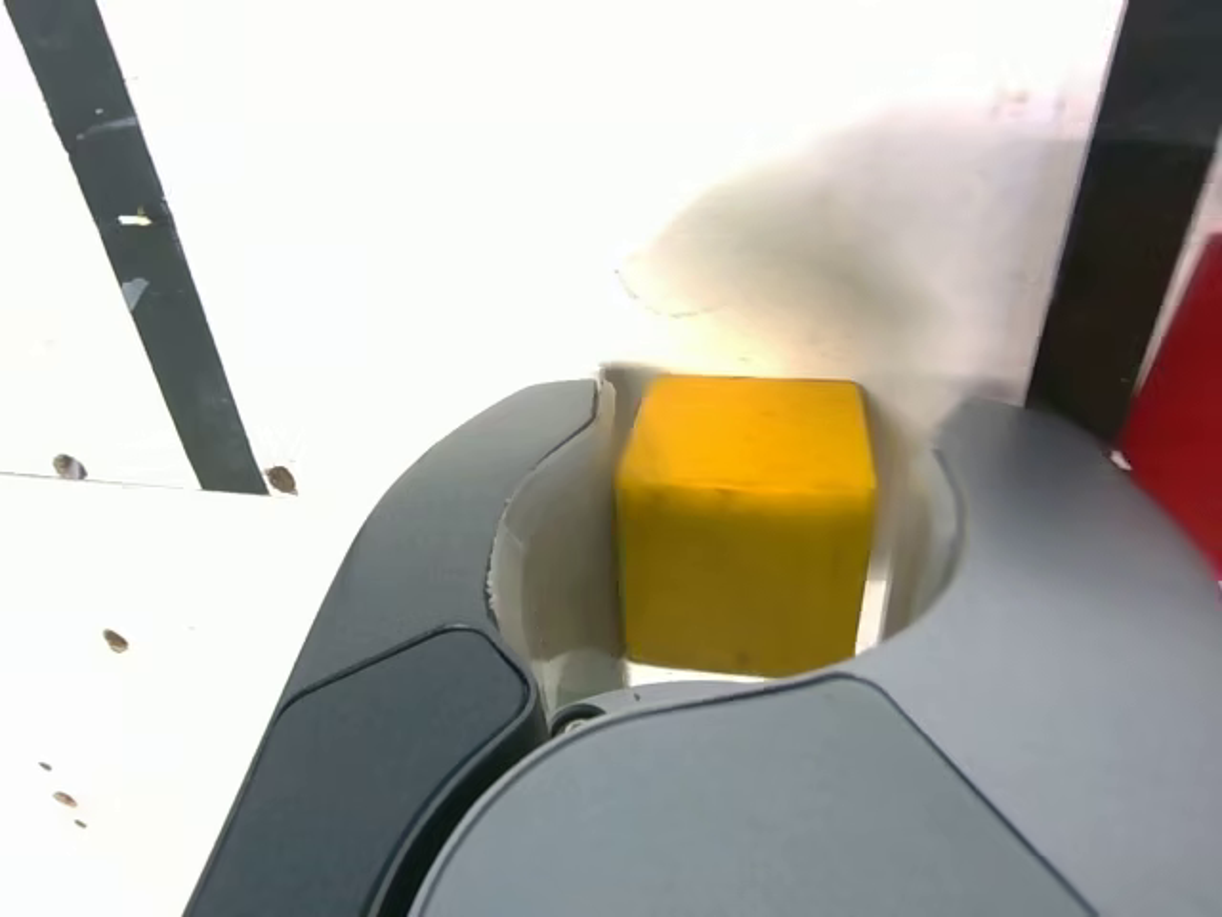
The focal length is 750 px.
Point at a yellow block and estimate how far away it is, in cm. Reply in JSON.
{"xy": [745, 537], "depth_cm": 11.7}
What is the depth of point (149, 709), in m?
0.251
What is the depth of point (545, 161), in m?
0.133
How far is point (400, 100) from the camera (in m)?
0.133
